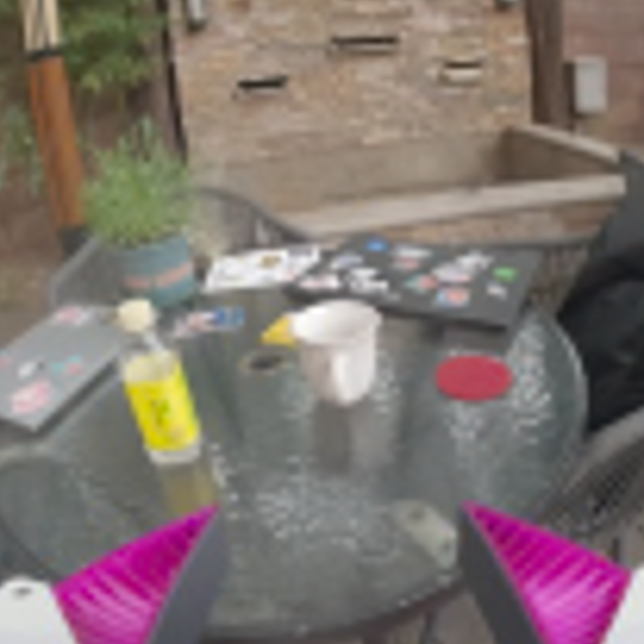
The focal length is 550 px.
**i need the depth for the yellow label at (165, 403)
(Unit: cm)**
Roughly 53.4 cm.

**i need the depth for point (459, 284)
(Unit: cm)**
Roughly 81.9 cm.

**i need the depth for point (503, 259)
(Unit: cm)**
Roughly 87.6 cm.

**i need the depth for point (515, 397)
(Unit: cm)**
Roughly 60.7 cm.

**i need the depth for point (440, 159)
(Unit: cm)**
Roughly 374.1 cm.

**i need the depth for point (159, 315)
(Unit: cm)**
Roughly 88.3 cm.

